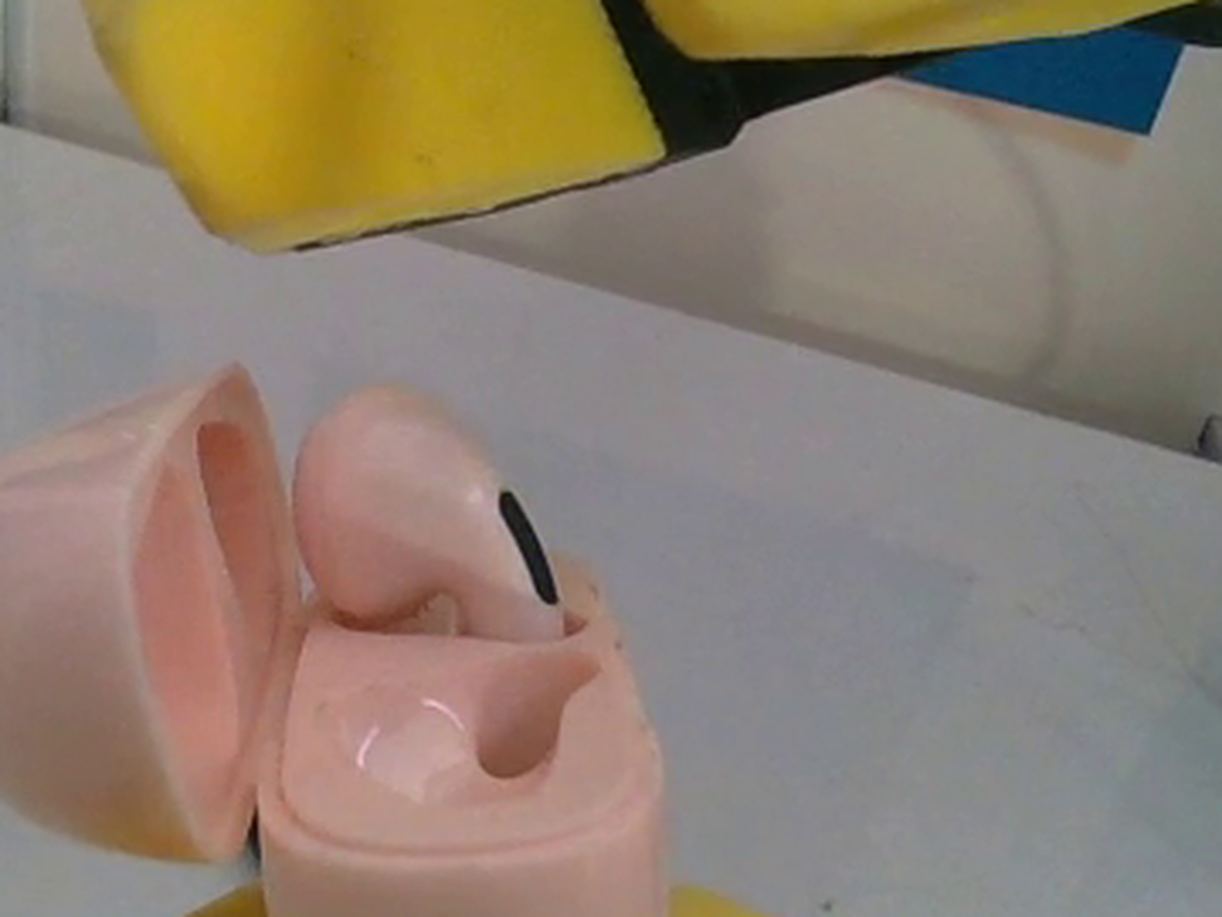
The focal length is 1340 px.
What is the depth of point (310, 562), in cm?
8.5
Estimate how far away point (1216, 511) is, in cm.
57.3
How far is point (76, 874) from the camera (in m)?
0.313
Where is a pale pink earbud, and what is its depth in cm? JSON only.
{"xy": [409, 514], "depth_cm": 8.2}
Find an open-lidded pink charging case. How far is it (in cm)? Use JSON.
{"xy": [137, 674], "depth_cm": 6.3}
